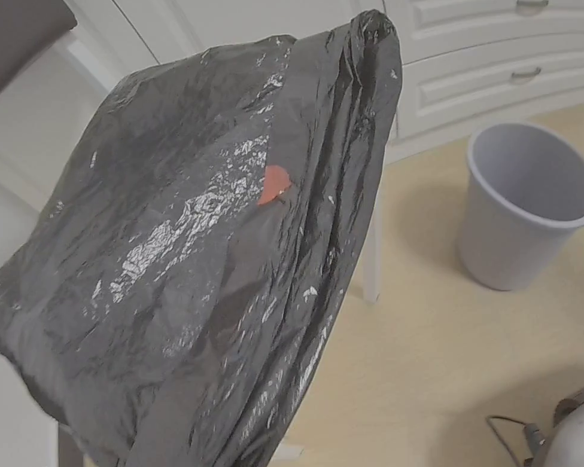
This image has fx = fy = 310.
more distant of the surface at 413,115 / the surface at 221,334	the surface at 413,115
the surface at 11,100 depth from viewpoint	39 centimetres
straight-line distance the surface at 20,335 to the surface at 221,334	18 centimetres
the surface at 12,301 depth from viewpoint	24 centimetres
